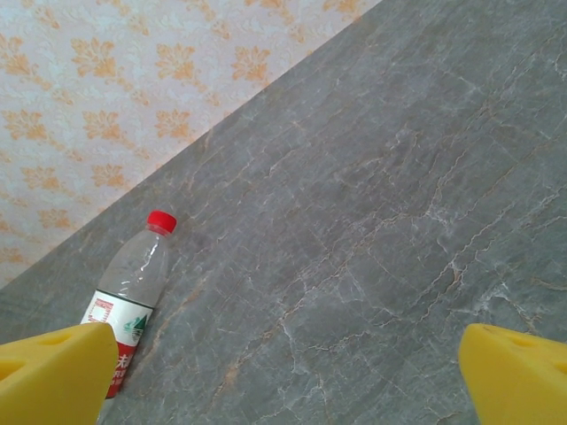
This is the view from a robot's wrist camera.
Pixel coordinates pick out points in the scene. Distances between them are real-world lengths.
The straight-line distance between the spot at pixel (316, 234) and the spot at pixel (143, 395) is 9.1 inches.
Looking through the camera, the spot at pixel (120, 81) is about 17.3 inches away.
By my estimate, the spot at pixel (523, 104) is 10.2 inches from the camera.
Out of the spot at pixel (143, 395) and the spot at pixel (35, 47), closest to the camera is the spot at pixel (143, 395).
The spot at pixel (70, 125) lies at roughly 18.5 inches from the camera.
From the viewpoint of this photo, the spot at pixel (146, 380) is 13.4 inches away.
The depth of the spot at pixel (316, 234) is 12.2 inches.
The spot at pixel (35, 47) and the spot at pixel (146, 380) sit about 15.3 inches from each other.
